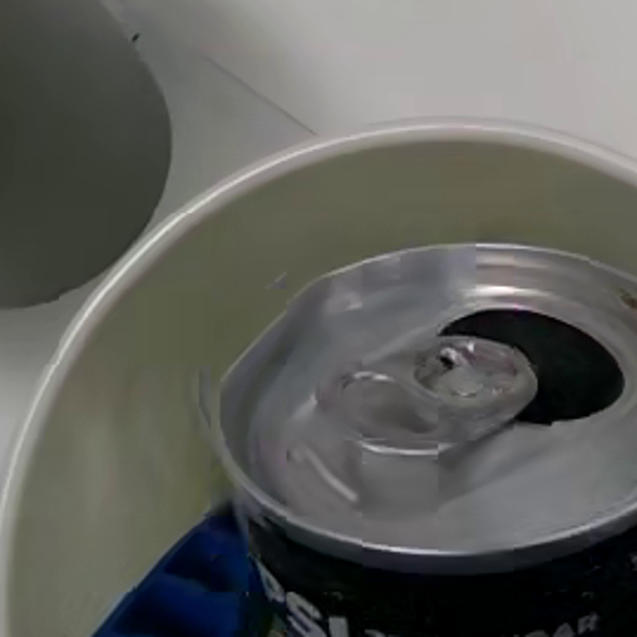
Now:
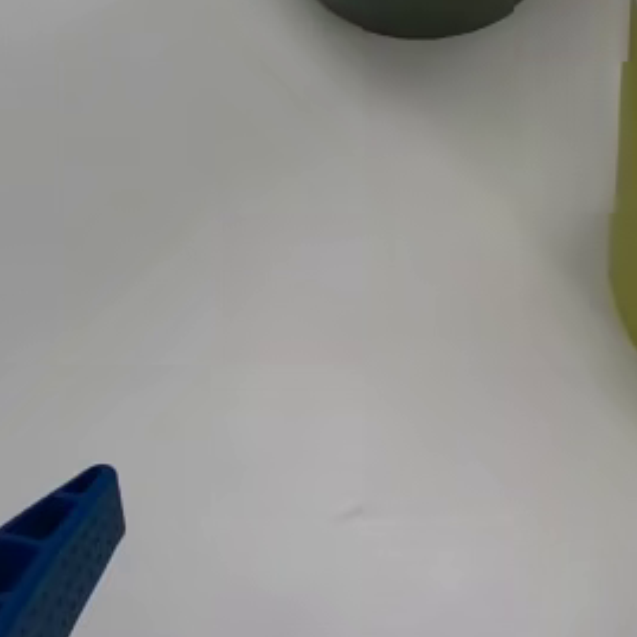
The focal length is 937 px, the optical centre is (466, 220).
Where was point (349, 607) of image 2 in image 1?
out of view
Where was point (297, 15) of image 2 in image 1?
out of view
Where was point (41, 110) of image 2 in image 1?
out of view
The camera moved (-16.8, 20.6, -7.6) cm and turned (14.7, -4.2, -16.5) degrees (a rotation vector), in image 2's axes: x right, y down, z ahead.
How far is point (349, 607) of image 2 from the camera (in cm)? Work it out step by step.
In image 1: out of view, so can't triangulate
Depth by eye ≈ 38.3 cm
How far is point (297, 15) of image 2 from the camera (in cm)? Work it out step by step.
In image 1: out of view, so can't triangulate
Depth by eye ≈ 53.8 cm
